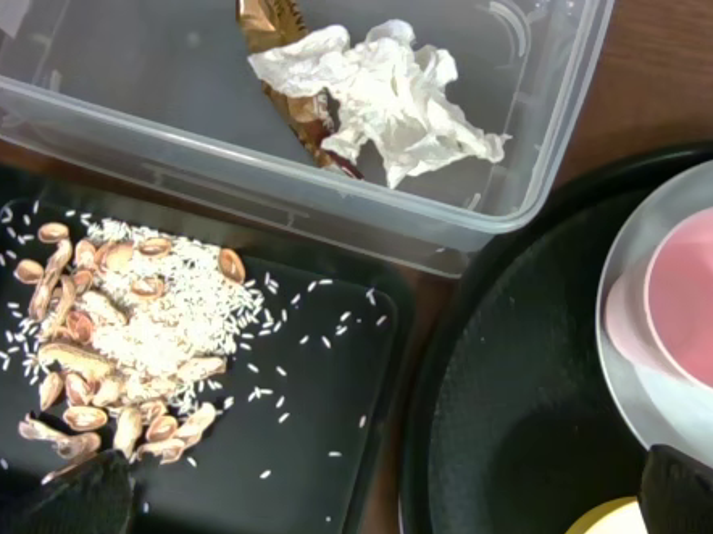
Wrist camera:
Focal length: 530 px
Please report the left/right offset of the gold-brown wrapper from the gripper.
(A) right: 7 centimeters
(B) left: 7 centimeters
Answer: B
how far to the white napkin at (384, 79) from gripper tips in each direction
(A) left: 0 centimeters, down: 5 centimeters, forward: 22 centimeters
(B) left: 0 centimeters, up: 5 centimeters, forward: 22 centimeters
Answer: B
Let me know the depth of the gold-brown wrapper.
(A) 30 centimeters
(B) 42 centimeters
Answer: A
